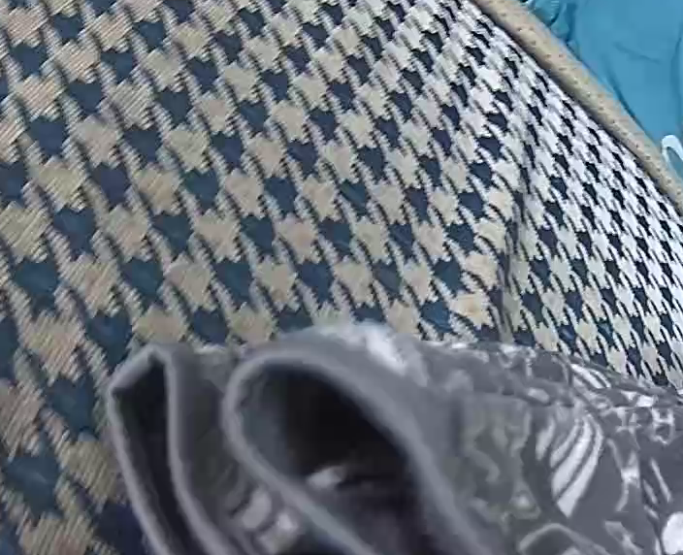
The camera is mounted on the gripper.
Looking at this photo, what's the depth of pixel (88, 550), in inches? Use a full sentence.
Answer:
The camera sees pixel (88, 550) at a depth of 5.9in.
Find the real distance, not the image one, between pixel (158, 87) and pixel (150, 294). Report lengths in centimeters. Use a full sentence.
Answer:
Pixel (158, 87) and pixel (150, 294) are 8.1cm apart.
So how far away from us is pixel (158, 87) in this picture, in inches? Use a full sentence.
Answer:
The camera sees pixel (158, 87) at a depth of 9.4in.
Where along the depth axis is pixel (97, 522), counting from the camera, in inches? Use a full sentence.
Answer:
Pixel (97, 522) is at a depth of 6.1in.
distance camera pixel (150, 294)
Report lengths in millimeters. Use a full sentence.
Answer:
The camera sees pixel (150, 294) at a depth of 199mm.
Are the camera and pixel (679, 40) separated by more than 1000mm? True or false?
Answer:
false
